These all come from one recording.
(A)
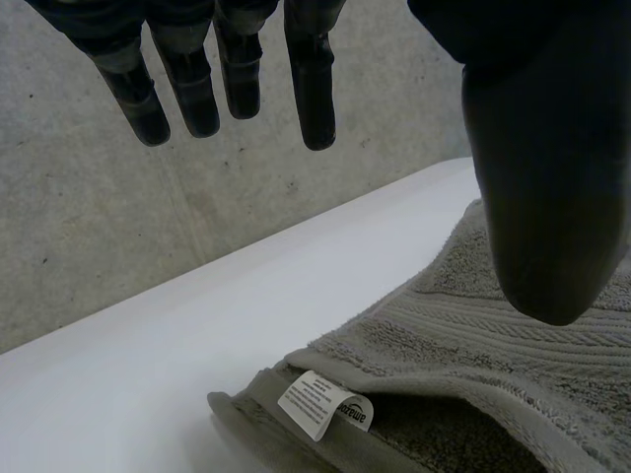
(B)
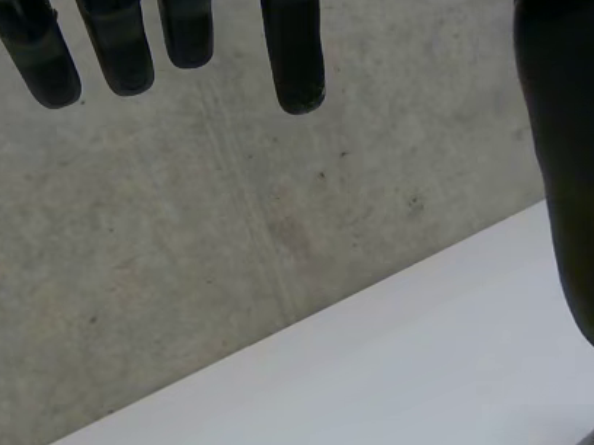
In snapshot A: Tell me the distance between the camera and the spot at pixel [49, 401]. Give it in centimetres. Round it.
Estimated at 34 cm.
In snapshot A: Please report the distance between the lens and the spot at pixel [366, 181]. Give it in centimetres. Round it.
Depth: 86 cm.
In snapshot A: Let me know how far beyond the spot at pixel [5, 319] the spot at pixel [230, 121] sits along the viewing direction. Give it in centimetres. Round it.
About 15 cm further away.
